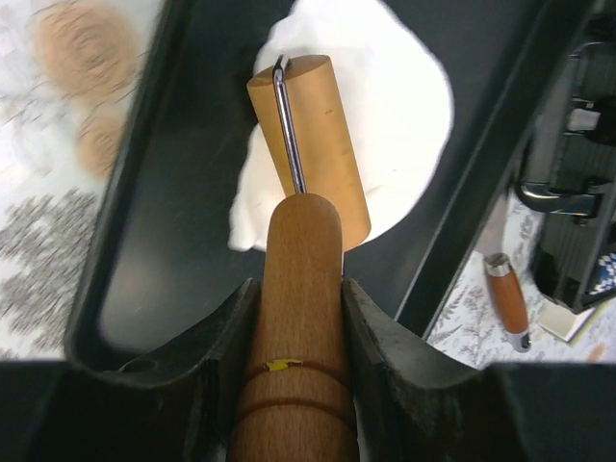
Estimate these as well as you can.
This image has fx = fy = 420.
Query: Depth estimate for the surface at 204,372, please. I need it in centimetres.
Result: 7 centimetres
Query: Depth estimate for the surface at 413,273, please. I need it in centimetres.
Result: 31 centimetres
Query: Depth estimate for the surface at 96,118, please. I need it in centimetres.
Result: 18 centimetres
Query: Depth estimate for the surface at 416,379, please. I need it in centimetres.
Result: 6 centimetres
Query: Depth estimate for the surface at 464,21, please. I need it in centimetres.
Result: 25 centimetres
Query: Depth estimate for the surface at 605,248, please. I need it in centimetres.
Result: 35 centimetres
